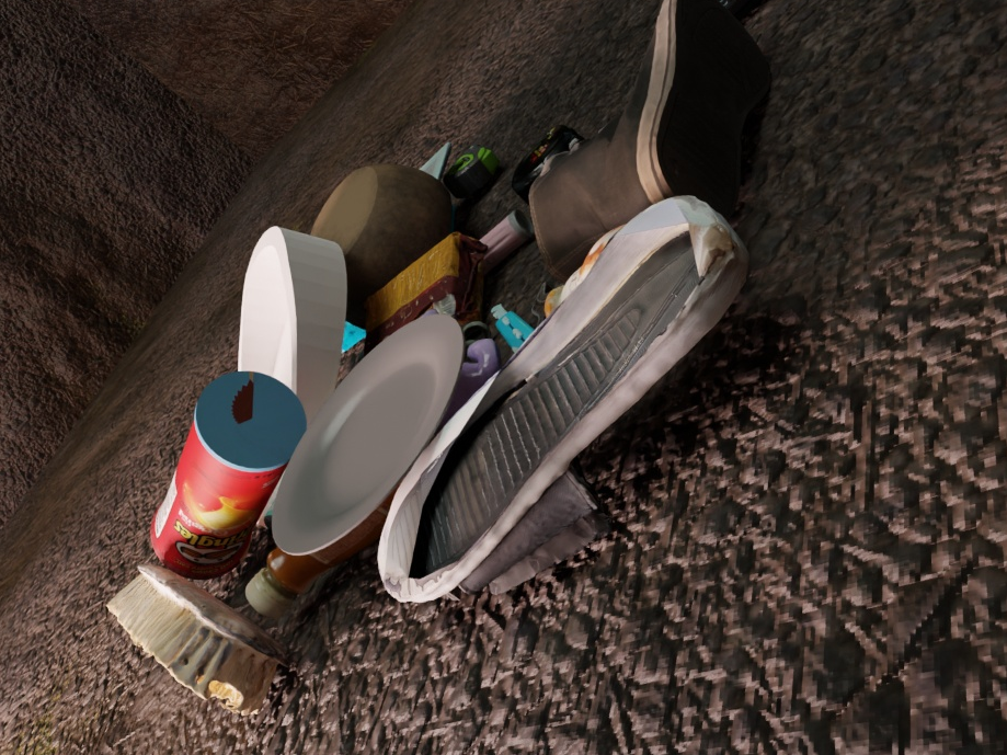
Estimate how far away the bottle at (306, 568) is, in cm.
68.3
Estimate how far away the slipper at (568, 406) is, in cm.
50.8
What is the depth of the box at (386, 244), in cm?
105.3
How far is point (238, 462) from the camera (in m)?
0.76
